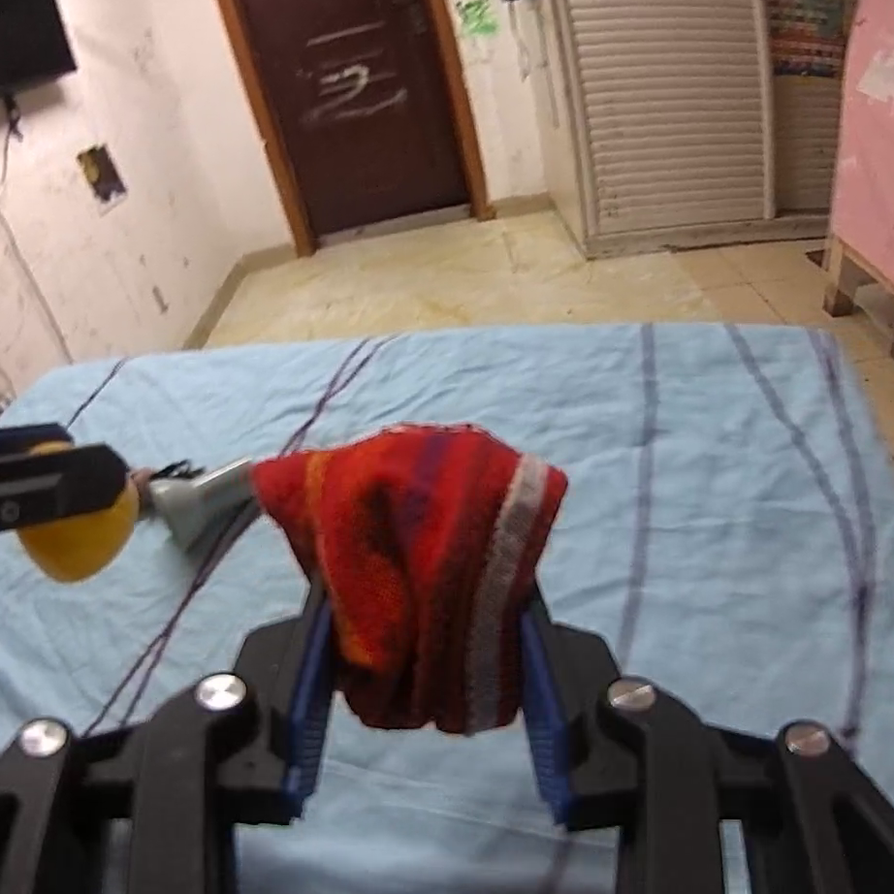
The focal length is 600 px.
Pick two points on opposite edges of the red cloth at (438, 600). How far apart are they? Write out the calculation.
Physical size ≈ 6.0 cm
Edge pixels: (397, 428), (471, 733)
Apparent size = √((471 - 397)² + (733 - 428)²) = 314 px
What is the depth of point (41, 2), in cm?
105.6
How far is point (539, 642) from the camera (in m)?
0.09
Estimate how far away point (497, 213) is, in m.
2.49
